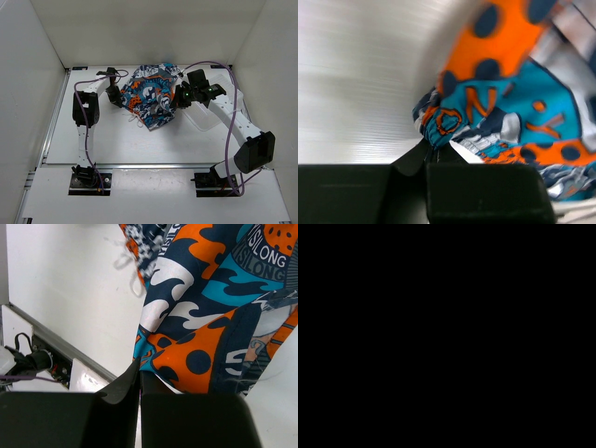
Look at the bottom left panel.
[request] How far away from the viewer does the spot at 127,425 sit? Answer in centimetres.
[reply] 5.5 centimetres
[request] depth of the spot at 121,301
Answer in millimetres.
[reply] 383 millimetres
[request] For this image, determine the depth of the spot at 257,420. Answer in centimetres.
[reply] 30.7 centimetres
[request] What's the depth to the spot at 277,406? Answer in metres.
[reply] 0.285 metres
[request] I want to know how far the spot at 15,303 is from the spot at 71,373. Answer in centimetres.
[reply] 31.8 centimetres
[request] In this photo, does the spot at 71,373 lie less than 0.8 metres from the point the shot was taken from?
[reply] yes
